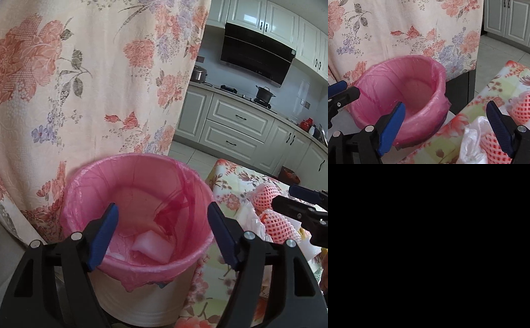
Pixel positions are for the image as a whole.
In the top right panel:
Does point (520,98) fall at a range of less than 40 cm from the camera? yes
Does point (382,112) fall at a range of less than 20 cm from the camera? no
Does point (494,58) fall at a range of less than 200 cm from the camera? yes
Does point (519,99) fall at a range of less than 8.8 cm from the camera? no
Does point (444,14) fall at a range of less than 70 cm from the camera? yes
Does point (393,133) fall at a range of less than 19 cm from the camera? yes
